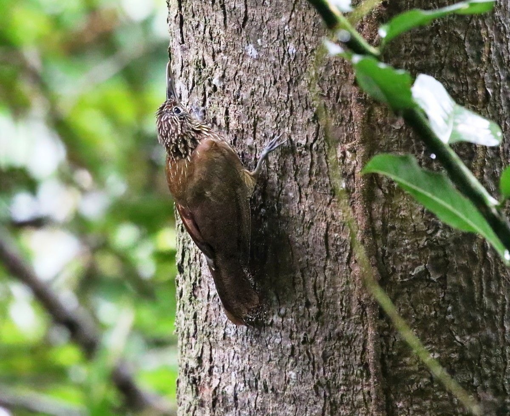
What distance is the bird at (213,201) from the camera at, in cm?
The camera sees the bird at (213,201) at a depth of 71.1 cm.
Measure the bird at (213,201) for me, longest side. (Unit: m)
Measured end to end, the bird at (213,201) is approximately 0.242 m.
